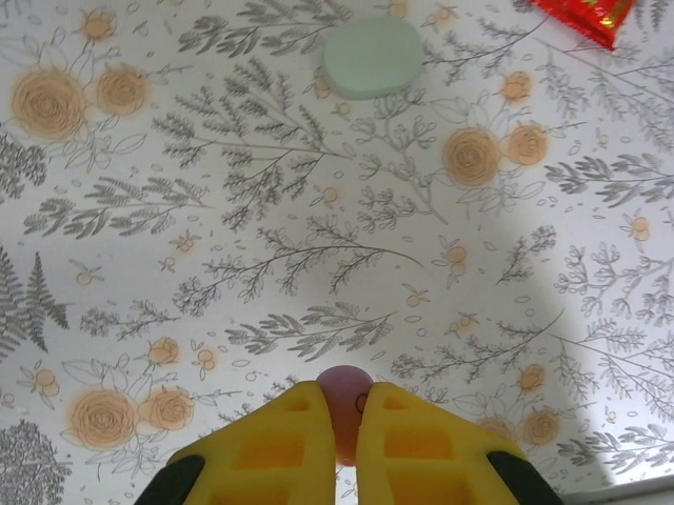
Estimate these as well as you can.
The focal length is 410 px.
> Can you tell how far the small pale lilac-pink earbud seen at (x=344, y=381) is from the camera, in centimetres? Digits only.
8.9
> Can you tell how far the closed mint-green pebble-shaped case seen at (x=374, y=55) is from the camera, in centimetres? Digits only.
23.6
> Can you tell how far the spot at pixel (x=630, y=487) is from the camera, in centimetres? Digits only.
31.1
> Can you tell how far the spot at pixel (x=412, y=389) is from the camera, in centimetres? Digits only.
28.2
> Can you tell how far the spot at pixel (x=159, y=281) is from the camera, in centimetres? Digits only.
25.6
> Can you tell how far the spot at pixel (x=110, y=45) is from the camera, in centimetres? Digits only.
24.0
